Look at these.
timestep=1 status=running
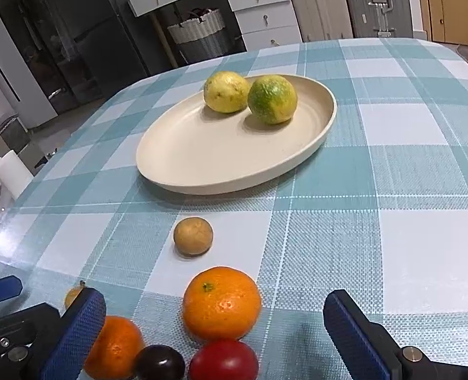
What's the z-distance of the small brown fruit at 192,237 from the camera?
The estimated depth of the small brown fruit at 192,237 from the camera is 17.9 cm.

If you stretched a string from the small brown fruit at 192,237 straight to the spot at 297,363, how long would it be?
The real-world distance between the small brown fruit at 192,237 and the spot at 297,363 is approximately 9.8 cm.

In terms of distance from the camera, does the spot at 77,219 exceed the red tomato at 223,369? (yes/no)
yes

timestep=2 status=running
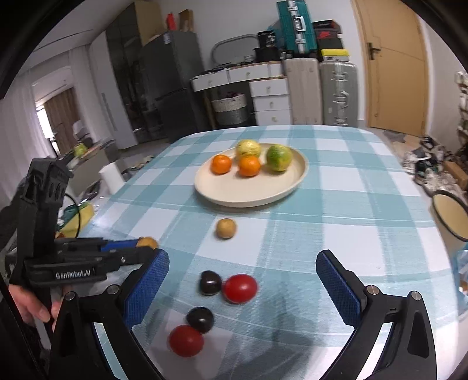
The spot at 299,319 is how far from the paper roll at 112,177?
Going straight from the paper roll at 112,177 to the spot at 299,319 covers 69.9 cm.

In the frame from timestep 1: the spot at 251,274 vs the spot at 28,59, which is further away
Depth comparison of the spot at 251,274 and the spot at 28,59: the farther is the spot at 28,59.

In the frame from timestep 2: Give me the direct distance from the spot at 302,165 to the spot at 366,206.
The direct distance between the spot at 302,165 and the spot at 366,206 works out to 12.6 cm.

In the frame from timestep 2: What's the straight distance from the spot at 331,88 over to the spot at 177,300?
The Euclidean distance from the spot at 331,88 to the spot at 177,300 measures 169.4 cm.

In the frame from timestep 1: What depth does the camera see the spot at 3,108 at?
The camera sees the spot at 3,108 at a depth of 244.0 cm.

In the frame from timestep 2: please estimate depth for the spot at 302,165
The estimated depth of the spot at 302,165 from the camera is 28.9 cm.

